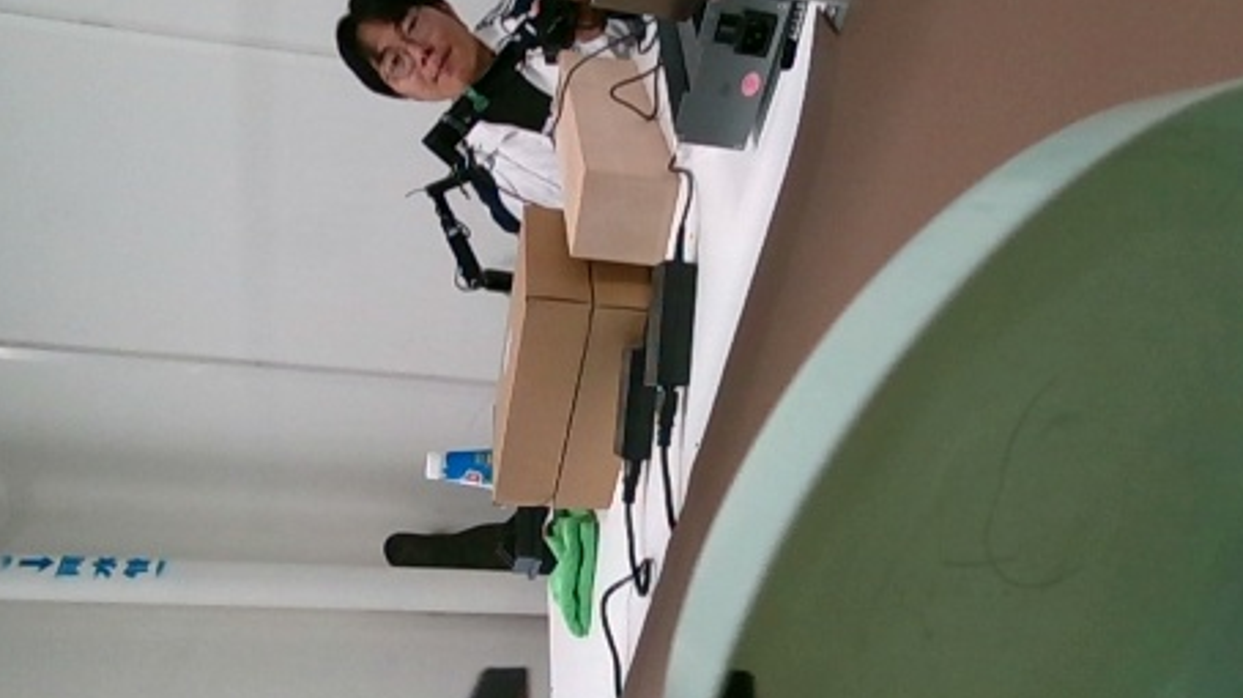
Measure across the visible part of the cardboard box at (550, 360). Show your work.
Actual size ≈ 11.8 cm
Edges: (504, 353), (622, 372)
Apparent size = √((622 − 504)² + (372 − 353)²) = 120 px
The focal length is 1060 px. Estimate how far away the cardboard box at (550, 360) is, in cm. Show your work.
Depth = focal length × actual size ÷ apparent size = 1060 × 11.8 ÷ 120 = 104.2 cm
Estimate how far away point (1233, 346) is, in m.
0.196
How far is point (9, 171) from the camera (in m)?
2.310
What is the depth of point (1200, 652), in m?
0.230
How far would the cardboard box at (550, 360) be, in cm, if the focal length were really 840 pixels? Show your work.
Depth = focal length × actual size ÷ apparent size = 840 × 11.8 ÷ 120 = 82.6 cm
